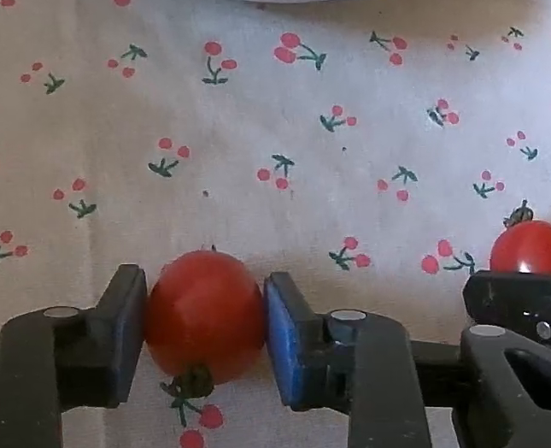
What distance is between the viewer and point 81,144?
191mm

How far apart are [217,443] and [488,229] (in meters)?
0.114

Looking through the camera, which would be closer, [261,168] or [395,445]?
[395,445]

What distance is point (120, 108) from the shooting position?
199 millimetres

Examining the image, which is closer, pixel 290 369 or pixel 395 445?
pixel 395 445

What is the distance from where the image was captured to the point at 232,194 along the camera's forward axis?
19.5cm

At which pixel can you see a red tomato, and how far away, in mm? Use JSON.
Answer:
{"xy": [206, 327], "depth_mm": 142}

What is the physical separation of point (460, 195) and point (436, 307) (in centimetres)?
4.2

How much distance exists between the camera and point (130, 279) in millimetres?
142

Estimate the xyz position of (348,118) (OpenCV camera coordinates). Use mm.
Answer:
(25, -36, 217)

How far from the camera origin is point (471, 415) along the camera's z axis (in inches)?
3.61

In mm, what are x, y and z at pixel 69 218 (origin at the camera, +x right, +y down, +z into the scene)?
(-60, -1, 180)

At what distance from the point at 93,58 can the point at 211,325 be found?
11.0 cm

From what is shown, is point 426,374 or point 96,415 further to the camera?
point 96,415

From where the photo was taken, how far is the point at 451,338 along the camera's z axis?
19.2cm

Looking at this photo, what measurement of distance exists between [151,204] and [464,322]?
10.3 cm

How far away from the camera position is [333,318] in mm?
117

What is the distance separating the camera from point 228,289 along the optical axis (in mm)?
146
